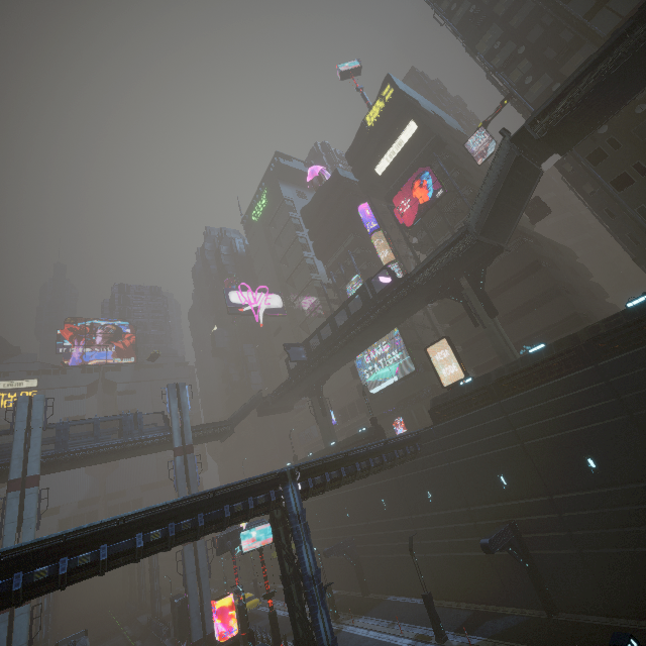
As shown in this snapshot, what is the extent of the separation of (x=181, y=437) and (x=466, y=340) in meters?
35.5

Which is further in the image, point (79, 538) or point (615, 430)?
point (615, 430)

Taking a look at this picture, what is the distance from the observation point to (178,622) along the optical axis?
35.7m

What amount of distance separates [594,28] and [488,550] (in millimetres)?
39473

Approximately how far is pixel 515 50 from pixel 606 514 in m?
39.0

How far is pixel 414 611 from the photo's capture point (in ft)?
82.3

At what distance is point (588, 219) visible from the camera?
7375 cm

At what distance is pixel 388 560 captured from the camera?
2961cm

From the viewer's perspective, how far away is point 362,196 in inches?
2144

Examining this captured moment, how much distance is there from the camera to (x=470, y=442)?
23672mm

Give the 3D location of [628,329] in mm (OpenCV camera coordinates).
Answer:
(16336, 351, 17281)

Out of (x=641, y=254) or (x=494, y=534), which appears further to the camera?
(x=641, y=254)

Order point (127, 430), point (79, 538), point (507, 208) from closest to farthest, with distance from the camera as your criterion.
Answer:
point (79, 538) → point (507, 208) → point (127, 430)

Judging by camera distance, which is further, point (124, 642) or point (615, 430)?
point (124, 642)

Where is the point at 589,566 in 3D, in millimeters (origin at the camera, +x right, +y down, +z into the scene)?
(15111, 13797, 18281)

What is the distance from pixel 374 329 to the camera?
3491 centimetres

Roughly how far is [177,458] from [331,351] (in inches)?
859

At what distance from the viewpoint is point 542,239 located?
34.8 m

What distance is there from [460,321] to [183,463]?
3567cm

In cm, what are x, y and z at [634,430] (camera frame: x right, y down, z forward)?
(1607, 555, 1667)

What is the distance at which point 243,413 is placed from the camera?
4638 cm

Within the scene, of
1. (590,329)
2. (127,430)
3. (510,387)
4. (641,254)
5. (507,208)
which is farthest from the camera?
(127,430)

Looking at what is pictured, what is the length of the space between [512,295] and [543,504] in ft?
61.7
